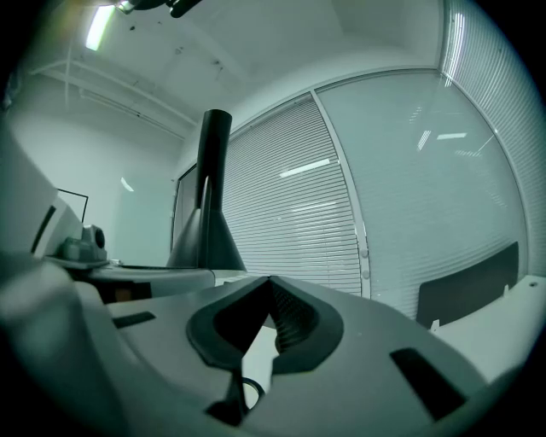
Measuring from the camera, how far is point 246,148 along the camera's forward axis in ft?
3.297

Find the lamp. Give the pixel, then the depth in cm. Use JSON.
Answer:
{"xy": [206, 213], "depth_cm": 16.1}

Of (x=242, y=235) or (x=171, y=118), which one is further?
(x=171, y=118)

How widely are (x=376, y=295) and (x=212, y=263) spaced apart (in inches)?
26.19

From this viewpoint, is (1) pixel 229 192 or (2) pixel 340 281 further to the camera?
(1) pixel 229 192

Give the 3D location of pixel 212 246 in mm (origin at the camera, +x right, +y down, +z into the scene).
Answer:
(-76, 38, 149)

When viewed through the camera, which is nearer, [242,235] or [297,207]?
[297,207]

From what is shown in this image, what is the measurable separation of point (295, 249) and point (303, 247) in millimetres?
43

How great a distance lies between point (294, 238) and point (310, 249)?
10.0cm

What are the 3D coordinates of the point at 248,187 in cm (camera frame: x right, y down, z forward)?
(-17.8, -20.8, 90.8)

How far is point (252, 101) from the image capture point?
1.090m

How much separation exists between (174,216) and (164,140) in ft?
4.810

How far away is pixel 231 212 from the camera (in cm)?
95.1

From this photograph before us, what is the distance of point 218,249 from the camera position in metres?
0.153

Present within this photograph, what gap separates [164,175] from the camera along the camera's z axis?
1643 millimetres

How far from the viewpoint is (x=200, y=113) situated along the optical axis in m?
1.776

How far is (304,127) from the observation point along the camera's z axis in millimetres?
760

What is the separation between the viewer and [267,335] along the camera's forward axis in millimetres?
563
